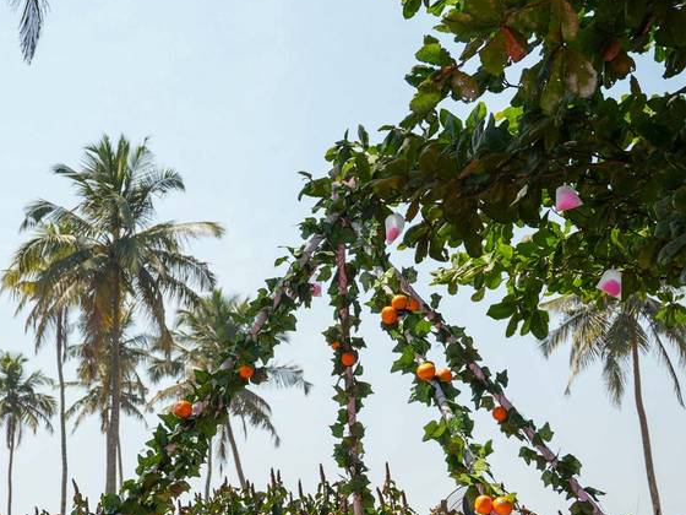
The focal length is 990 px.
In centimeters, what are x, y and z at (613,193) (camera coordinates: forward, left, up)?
(260, -70, 17)

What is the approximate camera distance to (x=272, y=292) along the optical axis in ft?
17.5

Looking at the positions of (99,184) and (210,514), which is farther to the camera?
(99,184)

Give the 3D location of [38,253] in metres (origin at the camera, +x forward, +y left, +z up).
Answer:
(24.74, 7.66, 0.11)

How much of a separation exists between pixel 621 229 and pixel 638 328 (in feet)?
82.2

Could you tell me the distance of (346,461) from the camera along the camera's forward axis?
5636mm

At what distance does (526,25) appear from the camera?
5.88ft

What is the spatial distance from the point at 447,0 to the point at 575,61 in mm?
2276

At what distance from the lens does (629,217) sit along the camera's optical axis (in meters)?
3.27

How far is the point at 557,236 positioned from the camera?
13.2 feet

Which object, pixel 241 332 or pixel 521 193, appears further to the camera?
pixel 241 332

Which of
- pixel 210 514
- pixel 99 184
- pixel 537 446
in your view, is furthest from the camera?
pixel 99 184

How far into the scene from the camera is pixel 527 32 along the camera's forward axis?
1.91 m

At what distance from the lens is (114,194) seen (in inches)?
1023

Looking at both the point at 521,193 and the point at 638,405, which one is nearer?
the point at 521,193

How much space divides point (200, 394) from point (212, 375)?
121mm

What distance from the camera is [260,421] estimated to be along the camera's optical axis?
36239mm

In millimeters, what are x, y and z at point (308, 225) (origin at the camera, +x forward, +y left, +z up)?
(5291, 188, 174)

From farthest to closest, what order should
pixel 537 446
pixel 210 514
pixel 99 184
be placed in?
1. pixel 99 184
2. pixel 210 514
3. pixel 537 446

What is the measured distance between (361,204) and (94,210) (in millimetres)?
21977

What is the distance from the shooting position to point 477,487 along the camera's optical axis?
4952mm

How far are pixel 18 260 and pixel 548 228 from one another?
23.0m

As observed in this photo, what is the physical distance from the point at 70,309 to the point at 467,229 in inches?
1023
